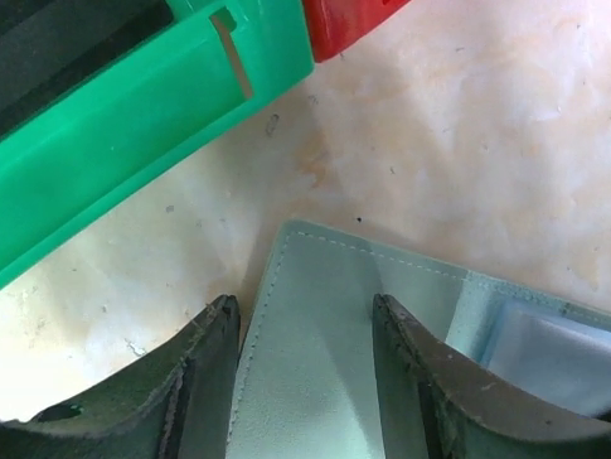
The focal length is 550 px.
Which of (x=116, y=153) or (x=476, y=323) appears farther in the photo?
(x=476, y=323)

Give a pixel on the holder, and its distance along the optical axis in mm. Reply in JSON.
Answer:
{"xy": [314, 439], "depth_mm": 168}

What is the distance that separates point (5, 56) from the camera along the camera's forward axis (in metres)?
0.125

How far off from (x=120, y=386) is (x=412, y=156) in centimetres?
10.5

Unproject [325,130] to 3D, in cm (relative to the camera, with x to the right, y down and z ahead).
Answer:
(0.6, -2.7, 15.0)

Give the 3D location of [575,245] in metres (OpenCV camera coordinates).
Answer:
(0.088, 0.005, 0.178)

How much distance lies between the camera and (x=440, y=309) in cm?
16.9

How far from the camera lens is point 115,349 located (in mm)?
148

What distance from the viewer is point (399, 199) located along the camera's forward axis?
0.524 ft

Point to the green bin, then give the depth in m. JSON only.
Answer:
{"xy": [11, 185], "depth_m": 0.096}

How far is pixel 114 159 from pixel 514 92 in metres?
0.118

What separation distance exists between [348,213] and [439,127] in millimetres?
36

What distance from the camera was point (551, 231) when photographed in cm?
17.4

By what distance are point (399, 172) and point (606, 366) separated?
10.6 centimetres

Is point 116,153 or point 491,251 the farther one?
point 491,251

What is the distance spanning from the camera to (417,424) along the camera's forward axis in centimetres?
8.6

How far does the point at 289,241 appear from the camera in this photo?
6.05 inches

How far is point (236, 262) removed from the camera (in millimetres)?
151

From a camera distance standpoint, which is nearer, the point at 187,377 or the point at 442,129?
the point at 187,377
